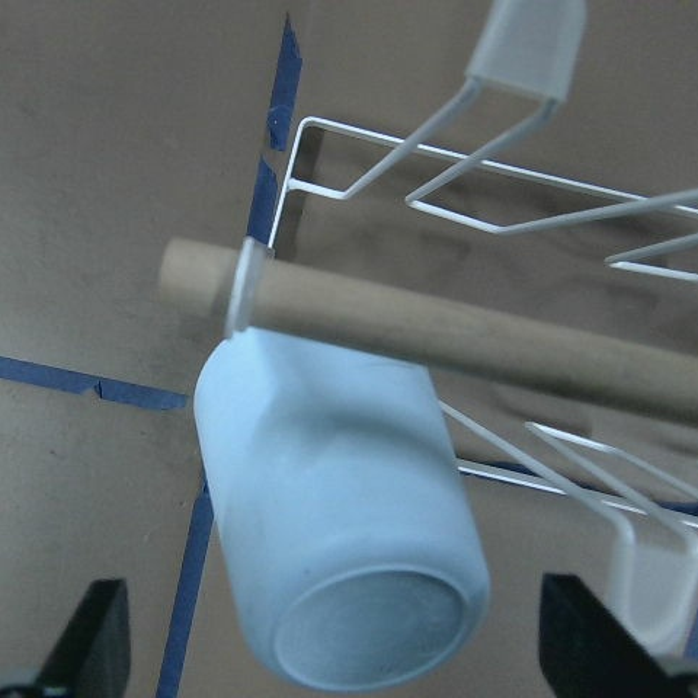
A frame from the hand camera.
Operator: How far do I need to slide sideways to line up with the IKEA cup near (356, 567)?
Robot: right: 0.4 centimeters
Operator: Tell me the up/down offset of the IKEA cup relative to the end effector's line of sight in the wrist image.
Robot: up: 1.5 centimeters
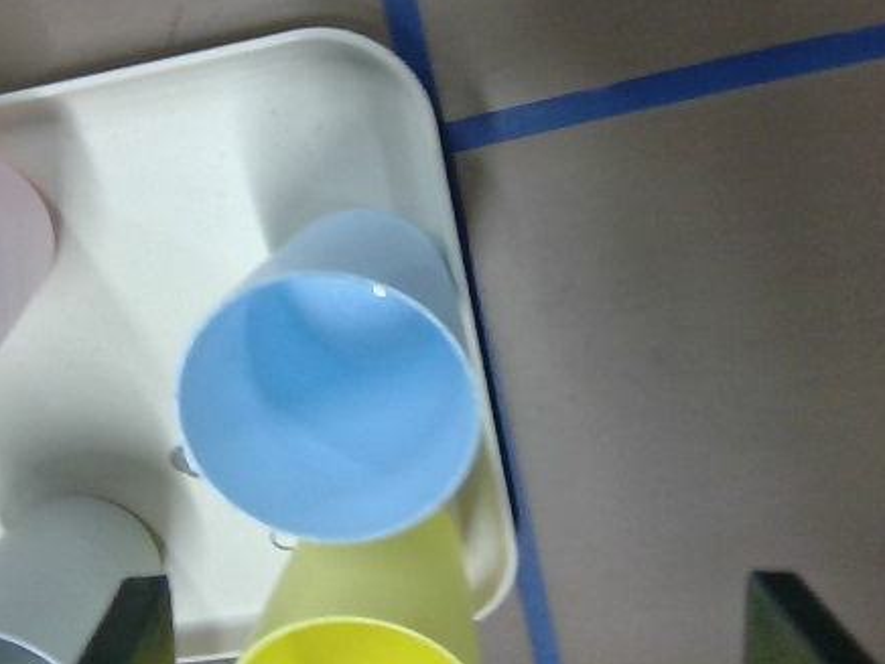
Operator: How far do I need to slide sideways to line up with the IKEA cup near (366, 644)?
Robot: left: 2.1 centimeters
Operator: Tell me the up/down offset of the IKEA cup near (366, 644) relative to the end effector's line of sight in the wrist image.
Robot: down: 9.6 centimeters
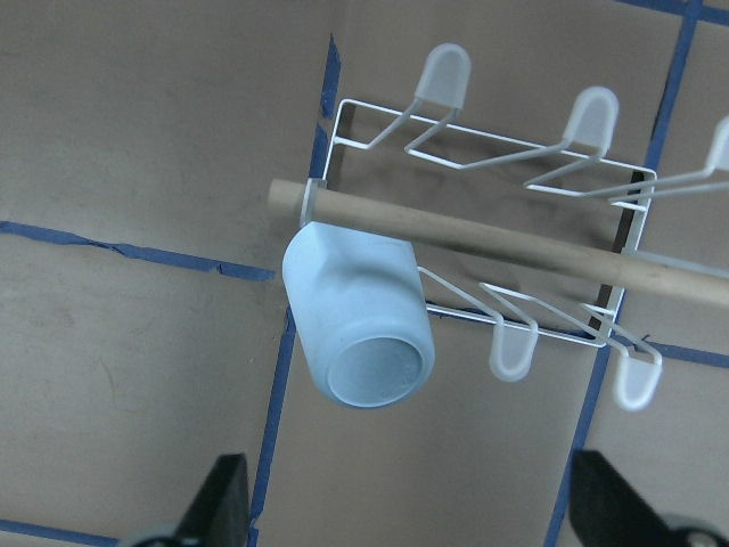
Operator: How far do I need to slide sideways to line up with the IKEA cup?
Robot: left: 1.8 centimeters
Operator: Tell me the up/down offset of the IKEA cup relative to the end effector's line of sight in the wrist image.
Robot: up: 4.6 centimeters
